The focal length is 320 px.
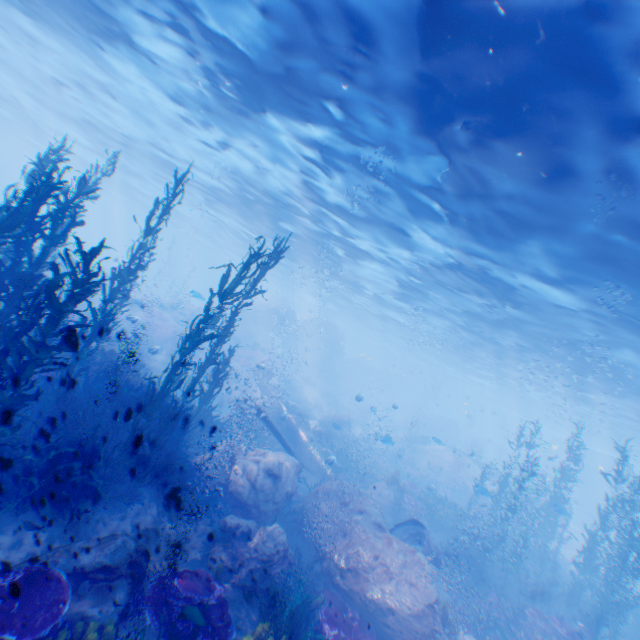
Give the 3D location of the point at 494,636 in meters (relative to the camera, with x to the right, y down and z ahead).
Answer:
(5.82, 10.56, 10.68)

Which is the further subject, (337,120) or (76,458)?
(337,120)

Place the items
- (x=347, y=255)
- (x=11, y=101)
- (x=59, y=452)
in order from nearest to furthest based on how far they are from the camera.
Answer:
(x=59, y=452)
(x=347, y=255)
(x=11, y=101)

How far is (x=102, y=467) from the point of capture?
27.6 feet

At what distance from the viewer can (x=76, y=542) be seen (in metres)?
6.26

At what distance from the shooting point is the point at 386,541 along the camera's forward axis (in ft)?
29.6

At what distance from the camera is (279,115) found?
11789 mm

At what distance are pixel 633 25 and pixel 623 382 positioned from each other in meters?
21.9

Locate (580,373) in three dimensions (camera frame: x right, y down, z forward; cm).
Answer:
(1805, 371, 2217)

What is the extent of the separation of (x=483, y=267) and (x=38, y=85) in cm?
3015

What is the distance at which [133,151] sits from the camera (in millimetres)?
24688

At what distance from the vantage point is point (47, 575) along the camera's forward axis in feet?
16.7

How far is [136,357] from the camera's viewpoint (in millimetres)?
22219

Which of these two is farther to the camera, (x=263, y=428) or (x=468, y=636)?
(x=263, y=428)

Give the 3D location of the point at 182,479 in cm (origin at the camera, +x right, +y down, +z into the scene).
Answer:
(-437, 507, 1016)

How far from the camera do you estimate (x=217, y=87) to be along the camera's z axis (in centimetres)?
1204

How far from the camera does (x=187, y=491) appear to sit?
1026cm

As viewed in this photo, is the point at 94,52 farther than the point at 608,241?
Yes

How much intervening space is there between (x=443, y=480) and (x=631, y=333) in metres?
17.4

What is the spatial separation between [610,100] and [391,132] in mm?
5230

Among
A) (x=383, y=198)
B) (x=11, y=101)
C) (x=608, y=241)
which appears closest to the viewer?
(x=608, y=241)

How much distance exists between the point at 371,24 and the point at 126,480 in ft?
43.1

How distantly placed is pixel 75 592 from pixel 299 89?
13647 mm
